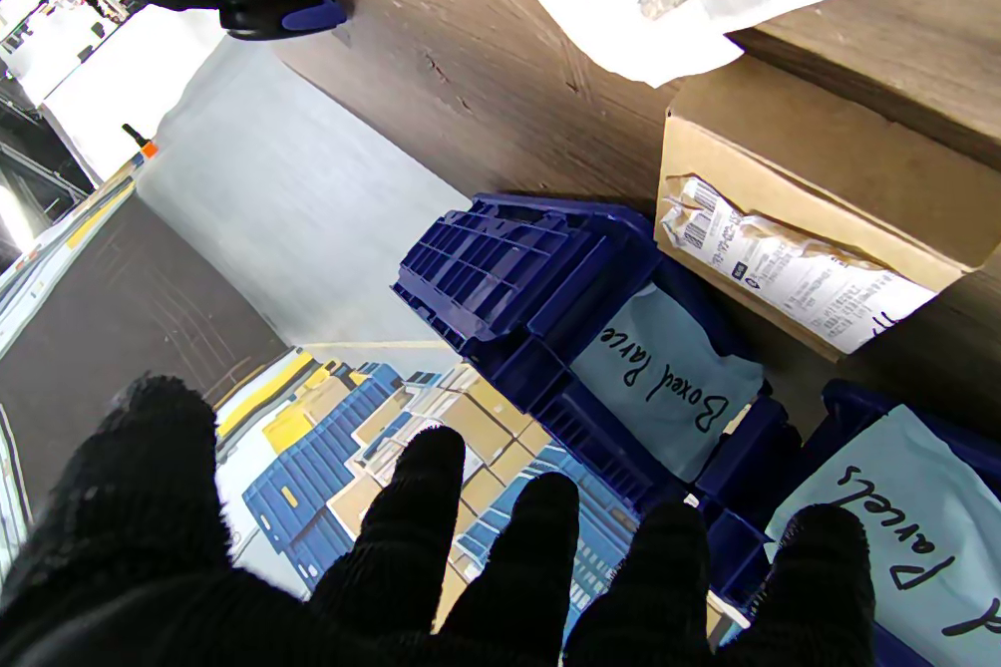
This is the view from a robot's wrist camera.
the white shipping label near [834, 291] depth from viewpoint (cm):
20.6
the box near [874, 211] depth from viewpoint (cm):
16.2
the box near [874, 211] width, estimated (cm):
10.4
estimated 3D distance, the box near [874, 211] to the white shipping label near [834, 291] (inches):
2.0
